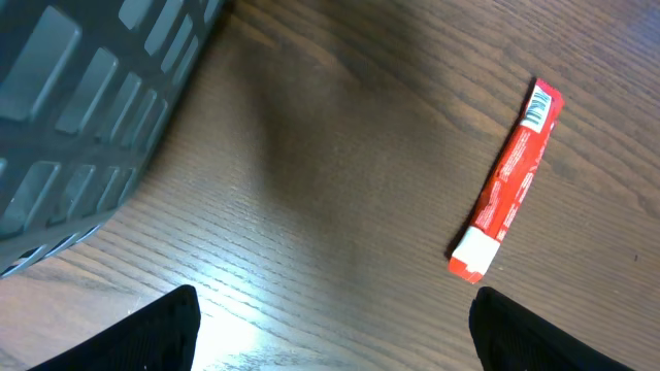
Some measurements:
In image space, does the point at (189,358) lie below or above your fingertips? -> The point at (189,358) appears below the fingertips in the image.
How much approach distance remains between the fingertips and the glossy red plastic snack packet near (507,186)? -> Along where the gripper points, the separation between its tips and the glossy red plastic snack packet near (507,186) is 14.2 centimeters.
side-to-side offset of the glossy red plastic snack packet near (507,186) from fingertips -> The off-center distance of the glossy red plastic snack packet near (507,186) from the gripper centerline is 12.5 centimeters to the right.
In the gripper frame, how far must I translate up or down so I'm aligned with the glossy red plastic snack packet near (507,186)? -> The gripper's vertical error to the glossy red plastic snack packet near (507,186), expressed in its own frame, is 3.2 centimeters down.
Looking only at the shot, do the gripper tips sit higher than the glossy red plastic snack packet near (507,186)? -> No.
